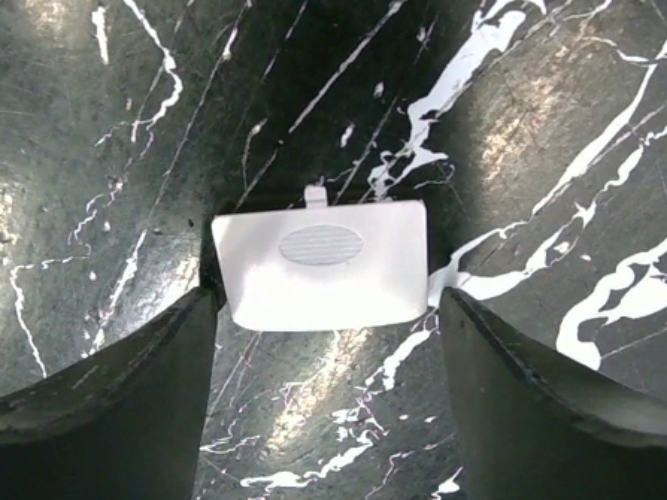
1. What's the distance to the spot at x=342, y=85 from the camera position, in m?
0.117 metres.
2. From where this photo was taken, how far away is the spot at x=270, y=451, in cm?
19.3 centimetres.
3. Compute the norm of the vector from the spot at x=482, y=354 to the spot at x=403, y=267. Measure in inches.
1.5 inches.
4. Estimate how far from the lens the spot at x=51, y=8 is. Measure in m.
0.108 metres.
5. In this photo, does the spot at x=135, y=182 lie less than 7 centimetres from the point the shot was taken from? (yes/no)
No.
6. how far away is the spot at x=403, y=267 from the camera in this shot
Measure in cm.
13.8 centimetres.
